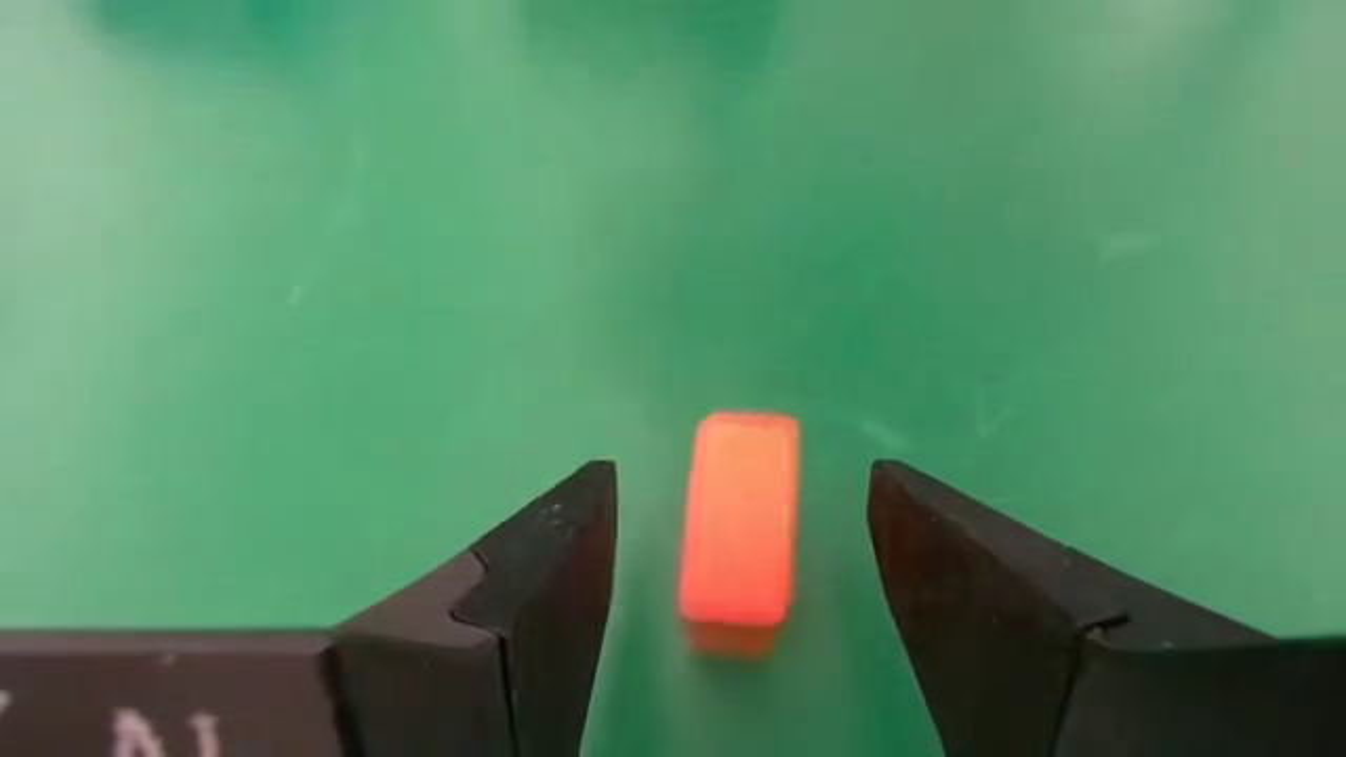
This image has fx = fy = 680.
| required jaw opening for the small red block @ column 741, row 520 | 1.7 centimeters. |
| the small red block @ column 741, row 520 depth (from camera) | 10.4 centimeters. |
